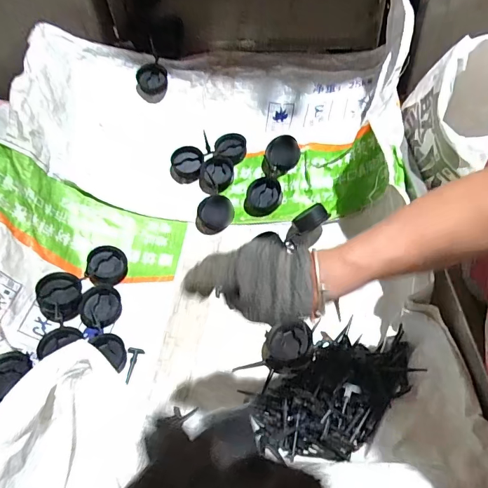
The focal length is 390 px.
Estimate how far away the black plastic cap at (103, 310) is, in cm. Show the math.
Edge pixels: (101, 284), (101, 329)
True span ~ 8.5 cm
Span in pixels = 329 - 284 = 45 px
Distance = focal length * true span / span in pixels = 390 * 8.5 / 45 = 73.7 cm
